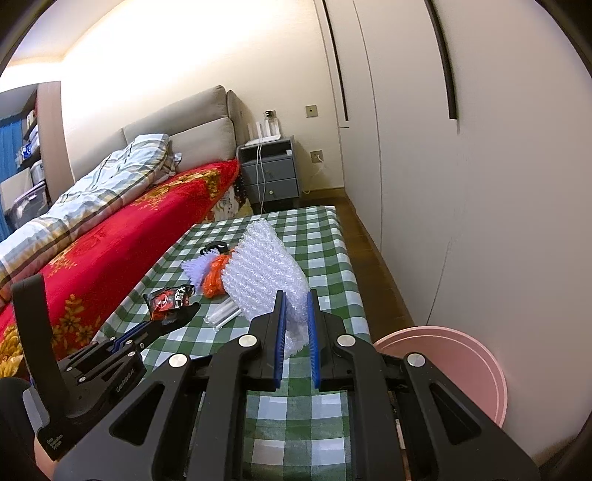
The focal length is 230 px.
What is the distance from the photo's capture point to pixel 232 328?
32.7 cm

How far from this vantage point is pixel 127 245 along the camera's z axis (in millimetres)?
448

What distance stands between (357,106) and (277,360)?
1.004 meters

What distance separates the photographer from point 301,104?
1388mm

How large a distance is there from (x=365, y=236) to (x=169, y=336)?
101.9 centimetres

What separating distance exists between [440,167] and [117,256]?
0.709 metres

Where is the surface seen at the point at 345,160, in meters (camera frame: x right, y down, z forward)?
(0.324, -0.544, 1.409)

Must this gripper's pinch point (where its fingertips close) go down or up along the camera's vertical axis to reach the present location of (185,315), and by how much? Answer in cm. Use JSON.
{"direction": "down", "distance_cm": 3.8}

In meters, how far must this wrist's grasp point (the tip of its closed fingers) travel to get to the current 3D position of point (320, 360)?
0.062

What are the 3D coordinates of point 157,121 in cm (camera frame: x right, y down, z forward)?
(-94.2, -82.8, 117.7)

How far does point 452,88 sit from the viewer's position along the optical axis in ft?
0.735

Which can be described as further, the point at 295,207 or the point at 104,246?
the point at 295,207

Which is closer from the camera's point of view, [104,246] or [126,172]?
[104,246]

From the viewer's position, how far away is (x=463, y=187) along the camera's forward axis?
28.7 cm

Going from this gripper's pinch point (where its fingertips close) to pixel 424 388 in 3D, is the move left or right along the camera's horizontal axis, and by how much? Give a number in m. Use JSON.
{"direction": "right", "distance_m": 0.036}

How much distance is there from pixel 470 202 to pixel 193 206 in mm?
833

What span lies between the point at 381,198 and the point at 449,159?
18.49 inches

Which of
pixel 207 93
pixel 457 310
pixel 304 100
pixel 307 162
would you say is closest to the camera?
pixel 457 310

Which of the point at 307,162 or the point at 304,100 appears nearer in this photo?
the point at 304,100

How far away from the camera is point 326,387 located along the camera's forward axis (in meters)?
0.062

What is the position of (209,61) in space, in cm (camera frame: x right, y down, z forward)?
(-63.1, -133.2, 118.3)

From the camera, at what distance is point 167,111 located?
3.807 ft

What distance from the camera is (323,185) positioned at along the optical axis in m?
1.673

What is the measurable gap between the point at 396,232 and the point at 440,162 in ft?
1.147

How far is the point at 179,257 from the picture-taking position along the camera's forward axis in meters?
0.562

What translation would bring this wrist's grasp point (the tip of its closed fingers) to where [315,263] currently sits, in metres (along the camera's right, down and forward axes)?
(0.038, 0.005, 0.320)

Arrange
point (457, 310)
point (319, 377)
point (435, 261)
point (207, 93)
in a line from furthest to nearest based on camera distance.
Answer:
point (207, 93) > point (435, 261) > point (457, 310) > point (319, 377)
